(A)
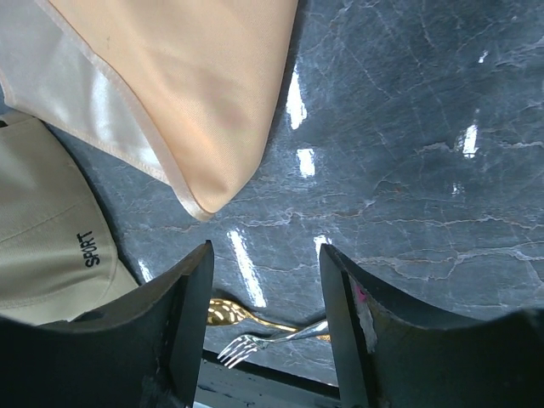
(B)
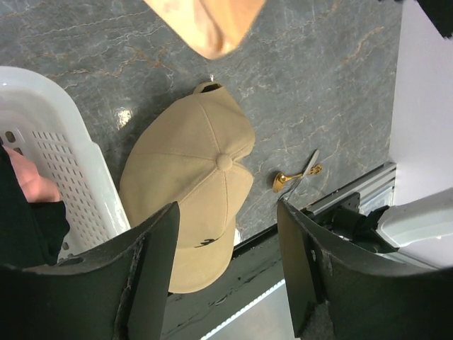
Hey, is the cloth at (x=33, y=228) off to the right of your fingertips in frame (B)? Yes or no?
No.
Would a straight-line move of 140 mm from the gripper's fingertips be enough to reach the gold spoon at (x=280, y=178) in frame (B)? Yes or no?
No.
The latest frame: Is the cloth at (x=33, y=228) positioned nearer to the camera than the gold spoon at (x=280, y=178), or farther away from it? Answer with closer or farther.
Closer.
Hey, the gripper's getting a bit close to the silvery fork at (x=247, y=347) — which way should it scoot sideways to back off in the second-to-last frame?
Right.
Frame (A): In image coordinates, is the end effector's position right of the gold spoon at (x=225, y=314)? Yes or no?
Yes.
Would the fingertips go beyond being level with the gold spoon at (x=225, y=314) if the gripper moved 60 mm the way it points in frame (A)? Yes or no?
Yes.
